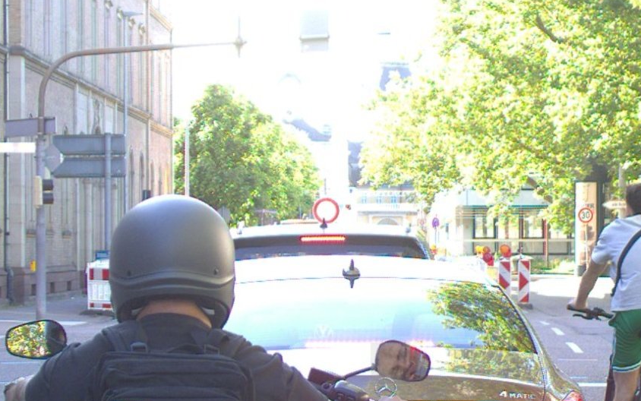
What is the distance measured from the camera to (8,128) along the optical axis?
190ft

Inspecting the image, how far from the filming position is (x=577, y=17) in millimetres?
76217

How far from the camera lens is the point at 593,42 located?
71823 mm

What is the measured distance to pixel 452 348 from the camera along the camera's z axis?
9.96 metres

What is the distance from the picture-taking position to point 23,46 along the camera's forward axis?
196 feet

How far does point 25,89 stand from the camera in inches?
2390

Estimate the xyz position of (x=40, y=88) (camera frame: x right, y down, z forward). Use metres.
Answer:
(-6.52, -2.60, 61.09)

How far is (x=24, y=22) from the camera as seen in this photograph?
6042 centimetres

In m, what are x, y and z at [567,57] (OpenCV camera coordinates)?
(7.23, -4.16, 76.05)

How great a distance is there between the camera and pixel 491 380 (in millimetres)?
9738

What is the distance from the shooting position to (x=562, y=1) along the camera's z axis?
75.0 meters
